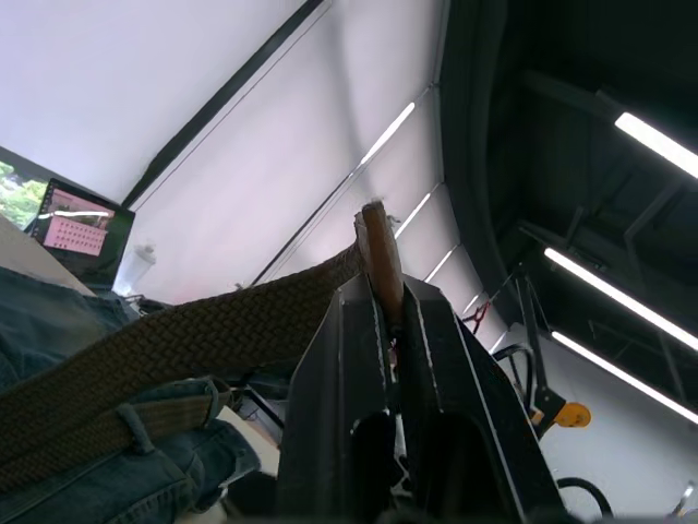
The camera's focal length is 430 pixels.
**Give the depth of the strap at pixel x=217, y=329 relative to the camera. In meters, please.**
0.134

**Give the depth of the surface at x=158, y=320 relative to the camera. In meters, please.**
0.140

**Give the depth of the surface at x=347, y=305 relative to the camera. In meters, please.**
0.079

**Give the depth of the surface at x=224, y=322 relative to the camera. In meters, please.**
0.132

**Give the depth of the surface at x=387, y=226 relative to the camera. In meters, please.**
0.087

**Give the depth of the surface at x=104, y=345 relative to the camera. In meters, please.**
0.154

